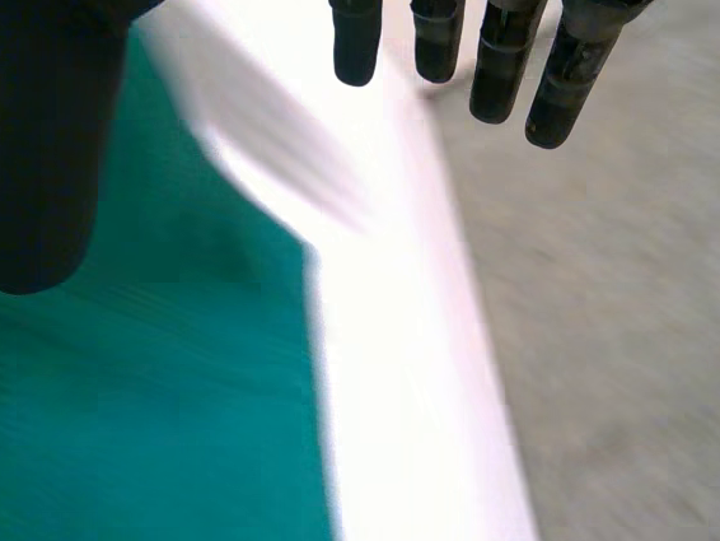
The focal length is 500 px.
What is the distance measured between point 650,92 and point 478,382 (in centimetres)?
44.9

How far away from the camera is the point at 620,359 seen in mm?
586

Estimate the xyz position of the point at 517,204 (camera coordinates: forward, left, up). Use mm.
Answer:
(719, -222, 94)

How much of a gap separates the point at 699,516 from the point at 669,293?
0.746 feet

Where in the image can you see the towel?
(127, 441)

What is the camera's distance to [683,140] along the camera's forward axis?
24.68 inches

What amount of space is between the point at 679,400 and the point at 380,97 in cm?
49.1

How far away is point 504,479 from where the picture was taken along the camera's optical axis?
54.4 cm

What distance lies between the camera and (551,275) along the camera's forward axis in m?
0.660

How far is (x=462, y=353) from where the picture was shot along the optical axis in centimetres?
57.2

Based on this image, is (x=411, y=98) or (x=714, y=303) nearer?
(x=714, y=303)

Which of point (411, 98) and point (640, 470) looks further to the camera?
point (411, 98)

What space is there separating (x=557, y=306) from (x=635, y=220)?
14.0cm

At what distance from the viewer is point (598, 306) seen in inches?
24.32

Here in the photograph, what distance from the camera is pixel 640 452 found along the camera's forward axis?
21.54 inches

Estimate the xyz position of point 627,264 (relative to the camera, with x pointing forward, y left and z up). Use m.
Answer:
(0.615, -0.322, 0.008)

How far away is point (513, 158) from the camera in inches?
29.44
